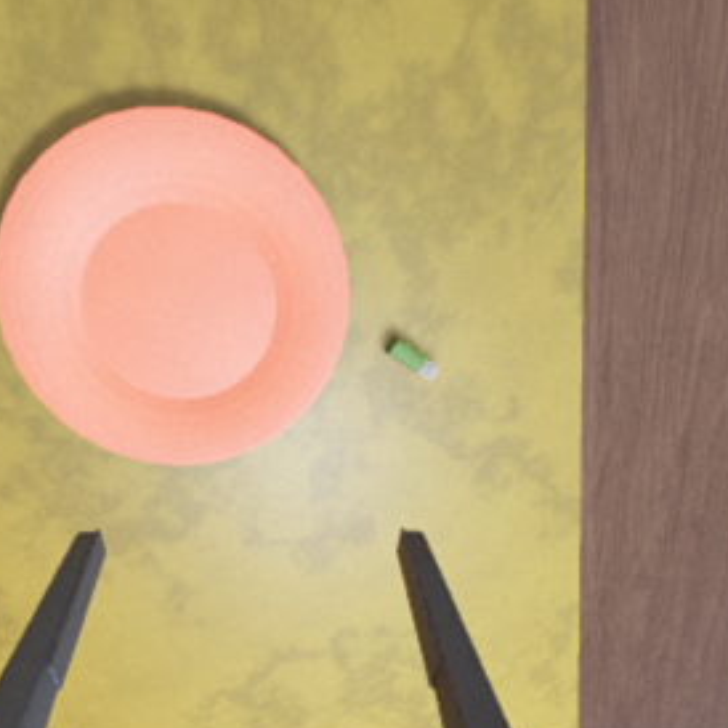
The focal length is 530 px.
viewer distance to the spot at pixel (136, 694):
44 cm
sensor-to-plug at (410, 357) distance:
41 cm
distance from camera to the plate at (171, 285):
34 cm
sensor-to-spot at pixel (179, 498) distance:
39 cm
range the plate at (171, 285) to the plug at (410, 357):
18 cm
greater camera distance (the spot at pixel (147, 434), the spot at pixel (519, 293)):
the spot at pixel (519, 293)
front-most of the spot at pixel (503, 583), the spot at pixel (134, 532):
the spot at pixel (134, 532)
